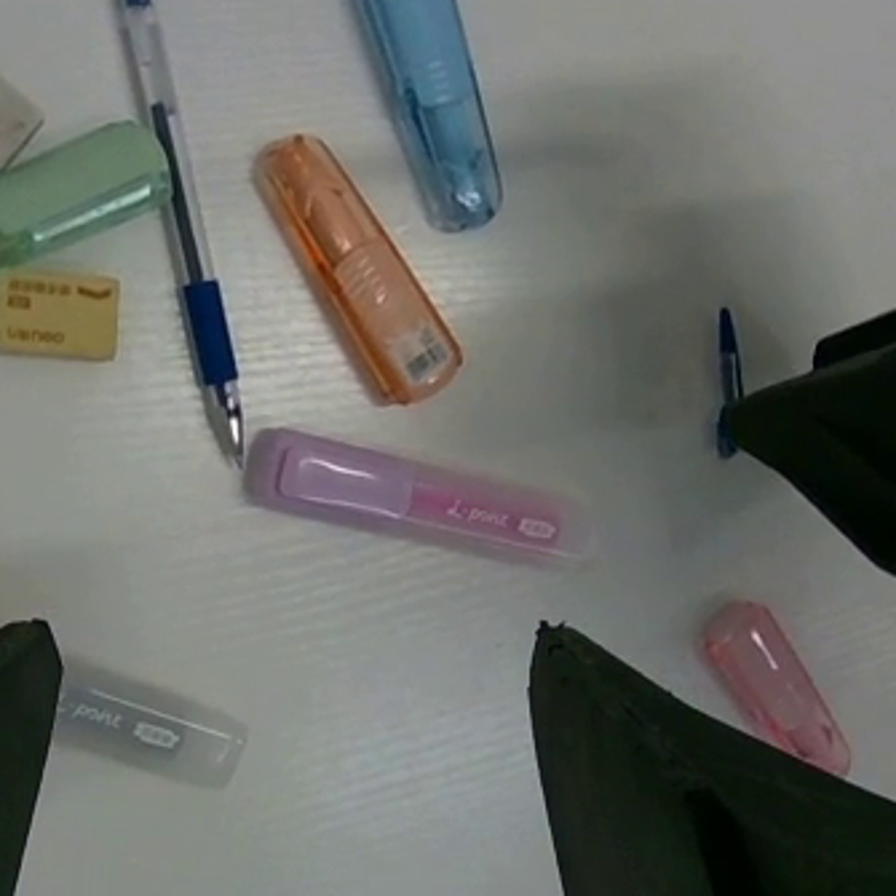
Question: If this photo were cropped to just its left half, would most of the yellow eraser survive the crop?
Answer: Yes.

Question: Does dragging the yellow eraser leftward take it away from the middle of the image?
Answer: Yes.

